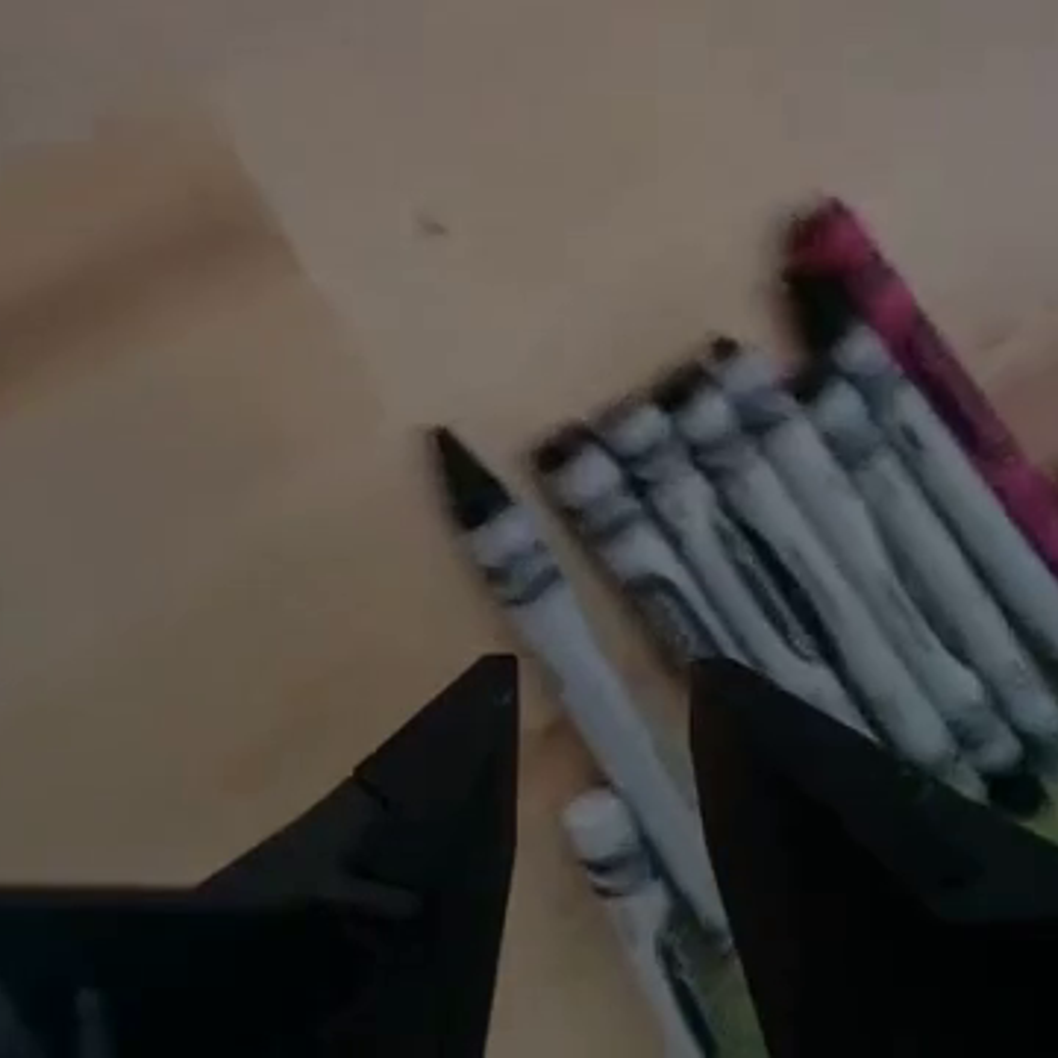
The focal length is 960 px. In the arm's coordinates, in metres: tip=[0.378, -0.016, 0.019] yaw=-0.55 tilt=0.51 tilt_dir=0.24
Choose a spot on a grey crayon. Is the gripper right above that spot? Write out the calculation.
Grey crayon: pixel (533, 574)
Where the gripper would land: (545, 680)
Error right in the image ≈ -0.003 m
Error up in the image ≈ 0.014 m
Image right, in the arm's axes = (cos(yaw), sin(yaw)) = (cos(-0.55), sin(-0.55)) = (0.853, -0.523)
Image up, in the arm's axes = (-sin(yaw), cos(yaw)) = (0.523, 0.853)
Move = error right × image right + error up × image up = -0.003 × (0.853, -0.523) + 0.014 × (0.523, 0.853) = (0.005, 0.014) m
Target = tip + move = (0.378, -0.016) + (0.005, 0.014) = (0.383, -0.002) m
Distance to move = √(0.005² + 0.014²) = 0.015 m
Lined up (within 0.02 m)? 0.015 < 0.02, so yes
